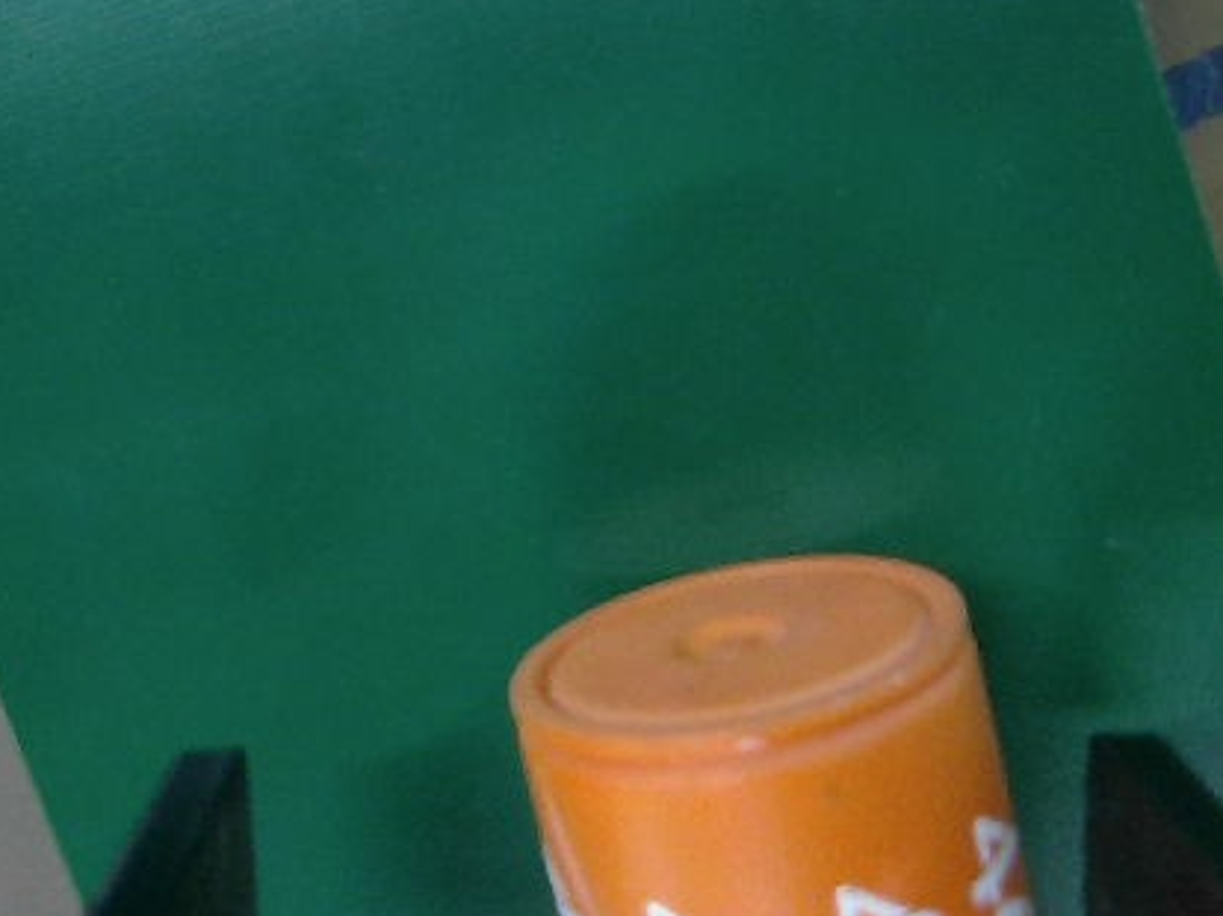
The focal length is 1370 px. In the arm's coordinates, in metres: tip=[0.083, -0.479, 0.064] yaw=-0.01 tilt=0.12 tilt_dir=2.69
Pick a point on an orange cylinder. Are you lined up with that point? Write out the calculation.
Orange cylinder: at (760, 743)
Spot straight below the gripper: (659, 772)
Offset right in the image ≈ 0.011 m
Offset up in the image ≈ 0.019 m
Image right, in the arm's axes = (cos(yaw), sin(yaw)) = (cos(-0.01), sin(-0.01)) = (1.000, -0.010)
Image up, in the arm's axes = (-sin(yaw), cos(yaw)) = (0.010, 1.000)
Move = offset right × image right + offset up × image up = 0.011 × (1.000, -0.010) + 0.019 × (0.010, 1.000) = (0.011, 0.019) m
New position = tip + move = (0.083, -0.479) + (0.011, 0.019) = (0.094, -0.460) m
Length of the move = √(0.011² + 0.019²) = 0.022 m
Lined up (within 0.02 m)? 0.022 ≥ 0.02, so no
